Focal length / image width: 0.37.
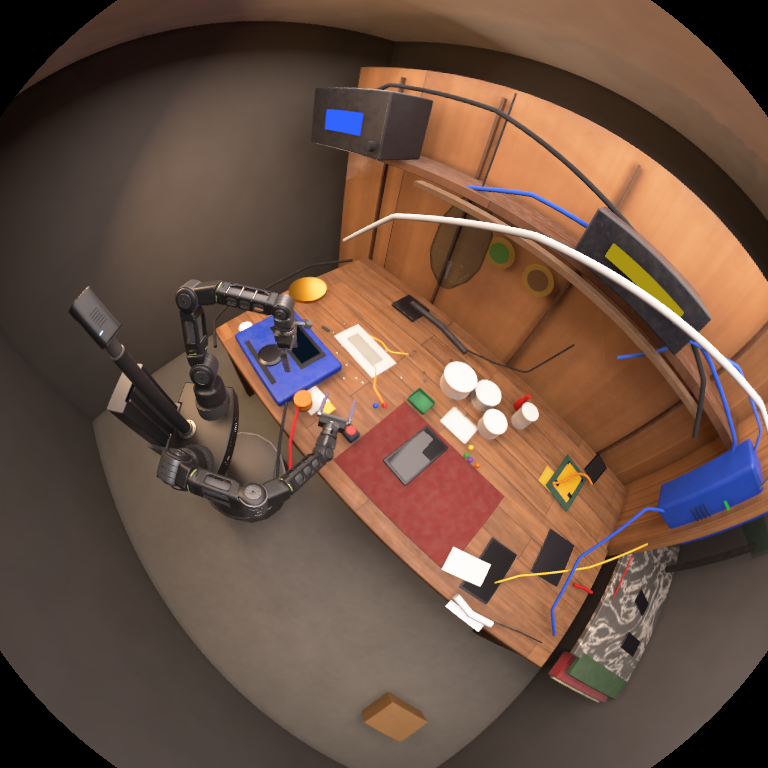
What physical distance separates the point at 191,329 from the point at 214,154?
1499 mm

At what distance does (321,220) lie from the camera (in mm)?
2388

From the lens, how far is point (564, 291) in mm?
1229

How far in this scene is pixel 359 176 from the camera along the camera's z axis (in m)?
1.728

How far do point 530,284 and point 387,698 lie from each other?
2.713 metres

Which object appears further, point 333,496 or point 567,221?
point 333,496

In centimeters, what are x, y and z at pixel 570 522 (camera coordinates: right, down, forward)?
(104.6, 77.7, 120.7)

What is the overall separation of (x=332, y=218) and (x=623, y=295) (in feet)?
8.531

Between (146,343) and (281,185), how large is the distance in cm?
175.5

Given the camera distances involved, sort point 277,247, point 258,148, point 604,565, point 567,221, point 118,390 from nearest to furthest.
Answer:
point 118,390
point 567,221
point 604,565
point 258,148
point 277,247

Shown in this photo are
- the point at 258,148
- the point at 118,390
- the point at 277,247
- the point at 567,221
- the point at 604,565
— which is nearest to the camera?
the point at 118,390

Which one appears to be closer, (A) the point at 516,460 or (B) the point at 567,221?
(B) the point at 567,221

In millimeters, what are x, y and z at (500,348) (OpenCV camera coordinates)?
(784, -239, 1779)

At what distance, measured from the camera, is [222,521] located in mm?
1578

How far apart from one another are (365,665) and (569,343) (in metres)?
2.412

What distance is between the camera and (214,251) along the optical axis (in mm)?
1807

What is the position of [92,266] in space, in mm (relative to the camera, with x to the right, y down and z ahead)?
(-1951, -787, 1032)

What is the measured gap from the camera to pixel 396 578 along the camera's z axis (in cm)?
158.4

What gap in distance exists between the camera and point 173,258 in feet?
5.107

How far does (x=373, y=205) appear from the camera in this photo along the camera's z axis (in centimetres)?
182.7

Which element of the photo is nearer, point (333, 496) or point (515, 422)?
point (515, 422)

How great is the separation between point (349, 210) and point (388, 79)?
1.154m

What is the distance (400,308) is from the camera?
5.915ft
